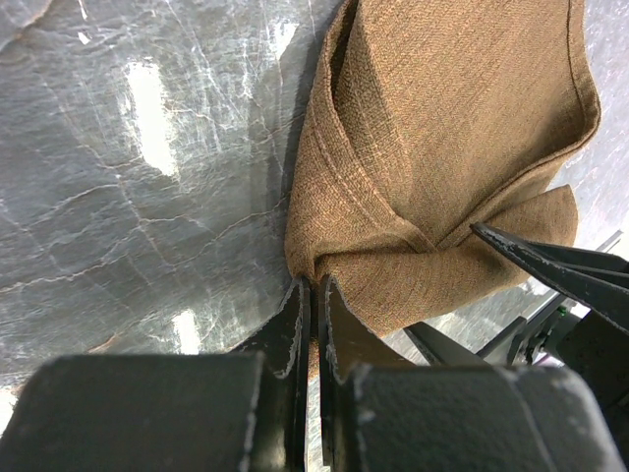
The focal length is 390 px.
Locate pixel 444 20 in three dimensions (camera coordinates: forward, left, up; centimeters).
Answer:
(15.0, -4.9, 8.5)

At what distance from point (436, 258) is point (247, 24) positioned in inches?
5.50

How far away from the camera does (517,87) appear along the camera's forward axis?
20.7cm

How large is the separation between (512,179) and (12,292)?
24.8 cm

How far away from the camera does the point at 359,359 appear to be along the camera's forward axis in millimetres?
76

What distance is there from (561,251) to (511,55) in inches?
3.99

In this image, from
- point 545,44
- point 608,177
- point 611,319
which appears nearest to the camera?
point 611,319

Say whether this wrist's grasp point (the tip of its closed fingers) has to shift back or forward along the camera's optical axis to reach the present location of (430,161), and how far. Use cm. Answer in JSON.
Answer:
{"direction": "forward", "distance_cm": 3.2}

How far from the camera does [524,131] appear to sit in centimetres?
23.3

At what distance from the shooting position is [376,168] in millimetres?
142

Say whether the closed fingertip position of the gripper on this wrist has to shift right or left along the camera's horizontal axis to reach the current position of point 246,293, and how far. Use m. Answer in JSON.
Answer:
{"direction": "left", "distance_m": 0.025}

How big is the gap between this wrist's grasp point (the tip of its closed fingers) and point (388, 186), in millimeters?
49

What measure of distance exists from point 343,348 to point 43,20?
8.9cm

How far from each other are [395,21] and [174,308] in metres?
0.123

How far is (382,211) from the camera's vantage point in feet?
0.492

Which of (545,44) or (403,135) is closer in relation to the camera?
(403,135)

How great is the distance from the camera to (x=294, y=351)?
8.0 cm

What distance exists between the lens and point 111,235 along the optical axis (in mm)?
101

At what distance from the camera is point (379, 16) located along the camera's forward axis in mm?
129

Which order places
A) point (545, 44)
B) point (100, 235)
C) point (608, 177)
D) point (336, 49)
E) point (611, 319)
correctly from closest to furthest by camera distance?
point (100, 235), point (336, 49), point (611, 319), point (545, 44), point (608, 177)

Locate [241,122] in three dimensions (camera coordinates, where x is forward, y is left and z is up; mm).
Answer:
(113, 23, 34)

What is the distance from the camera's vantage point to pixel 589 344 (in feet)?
0.647

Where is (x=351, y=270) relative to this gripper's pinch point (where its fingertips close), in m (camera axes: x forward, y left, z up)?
(0.010, -0.015, 0.005)

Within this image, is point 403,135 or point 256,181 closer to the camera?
point 256,181

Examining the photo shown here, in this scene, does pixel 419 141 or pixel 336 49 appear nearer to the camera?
pixel 336 49

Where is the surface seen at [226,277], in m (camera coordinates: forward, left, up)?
(0.133, 0.032, -0.014)

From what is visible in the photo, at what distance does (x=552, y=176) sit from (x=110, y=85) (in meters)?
0.276
